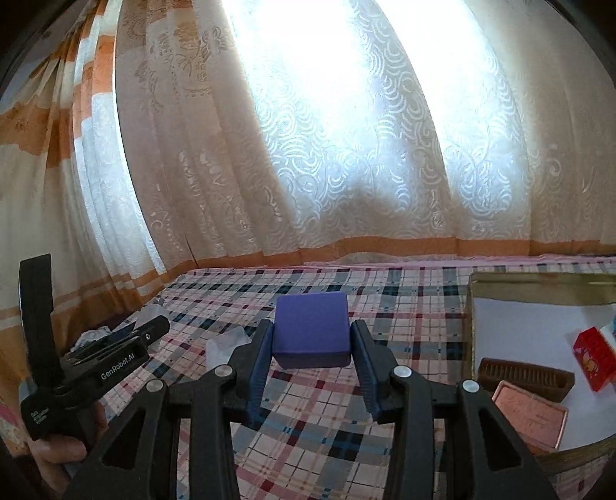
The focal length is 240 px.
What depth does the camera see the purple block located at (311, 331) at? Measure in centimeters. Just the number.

11.2

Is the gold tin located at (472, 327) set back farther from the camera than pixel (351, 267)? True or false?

False

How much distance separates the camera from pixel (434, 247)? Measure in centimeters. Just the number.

34.7

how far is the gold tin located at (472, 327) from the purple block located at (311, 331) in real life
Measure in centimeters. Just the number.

13.1

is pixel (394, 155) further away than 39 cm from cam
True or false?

False

